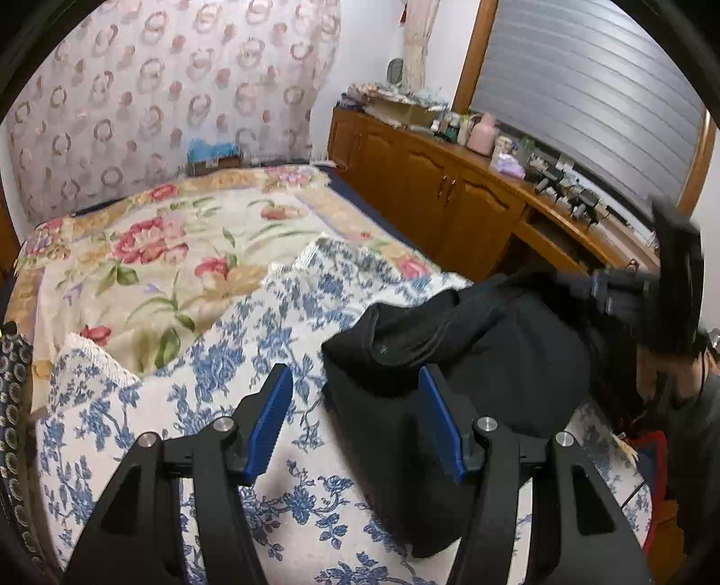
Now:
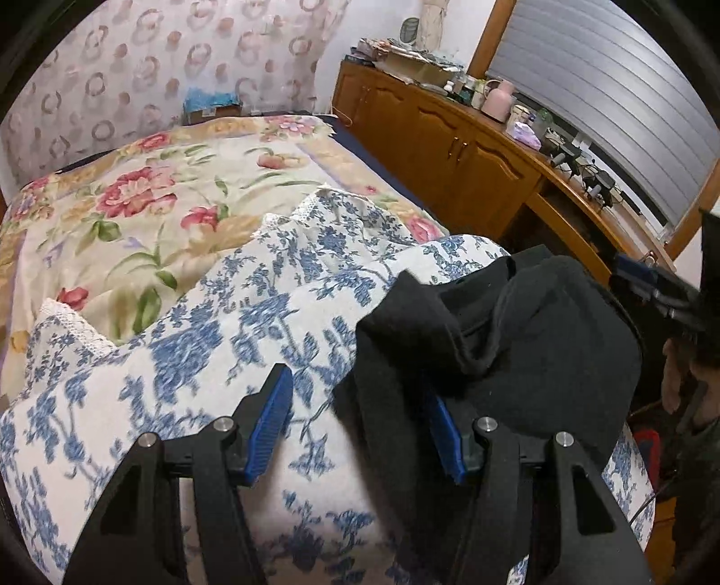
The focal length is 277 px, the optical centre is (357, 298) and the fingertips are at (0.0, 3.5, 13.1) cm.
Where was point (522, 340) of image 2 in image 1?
[472, 353]
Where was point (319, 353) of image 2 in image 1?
[314, 368]
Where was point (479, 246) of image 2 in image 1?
[444, 283]
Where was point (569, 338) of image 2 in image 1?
[511, 349]
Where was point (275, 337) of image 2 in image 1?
[282, 358]
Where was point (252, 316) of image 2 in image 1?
[267, 345]
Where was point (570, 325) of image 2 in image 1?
[514, 339]
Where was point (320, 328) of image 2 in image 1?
[314, 351]
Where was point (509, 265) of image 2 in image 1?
[454, 295]
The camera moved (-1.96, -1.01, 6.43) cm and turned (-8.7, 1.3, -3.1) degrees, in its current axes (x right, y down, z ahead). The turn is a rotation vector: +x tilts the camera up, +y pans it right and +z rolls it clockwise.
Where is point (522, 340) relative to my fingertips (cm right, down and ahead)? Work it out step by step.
In image 1: (472, 353)
Lens distortion: too large to triangulate
Depth ≈ 13.8 cm
Right of the camera ≈ 9.5 cm
Down from the camera ≈ 2.4 cm
From the fingertips = (right, down, depth) - fingertips = (9.5, 2.4, 13.8) - (0.0, 3.5, 13.1) = (9.5, -1.1, 0.7) cm
Would closing now pinch that exact spot? no
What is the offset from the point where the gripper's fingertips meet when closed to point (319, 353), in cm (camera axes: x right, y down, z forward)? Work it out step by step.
In image 1: (314, 368)
Lens distortion: small
With the camera's turn undone = (314, 368) rotated by (8.7, -1.3, 3.1) degrees = (306, 322)
Parallax in y = 322 - 353 = -31 px
Pixels from centre = 322 - 298 = 24 px
Depth = (focal length · move down - pixels from centre · move ahead) / parallax = (277 · (-1.01) - 24 · 6.43) / (-31) = (-279.77 - 154.32) / (-31) = -434.09 / (-31) = 14.0 cm
Right of the camera = (x - centre x) · depth / focal length = (319 - 357) · 14.0 / 277 = -1.9 cm
Down from the camera = (y - centre y) · depth / focal length = (353 - 298) · 14.0 / 277 = 2.8 cm
From the fingertips = (right, down, depth) - fingertips = (-1.9, 2.8, 14.0) - (0.0, 3.5, 13.1) = (-1.9, -0.7, 0.9) cm
Would closing now pinch that exact spot? maybe
